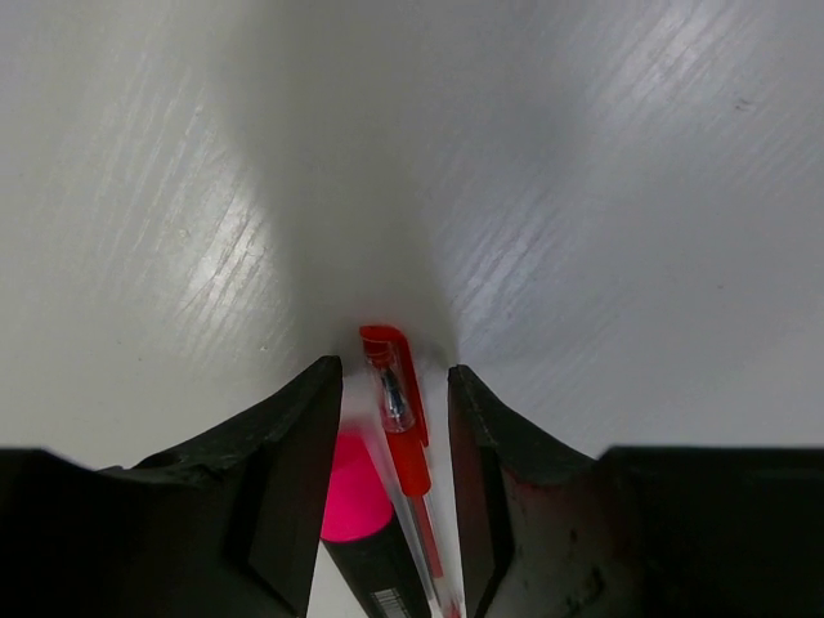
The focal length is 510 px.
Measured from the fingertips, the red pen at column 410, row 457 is 3.2 cm away.
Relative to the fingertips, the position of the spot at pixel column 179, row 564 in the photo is lower.
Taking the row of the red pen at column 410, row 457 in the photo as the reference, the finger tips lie above it.
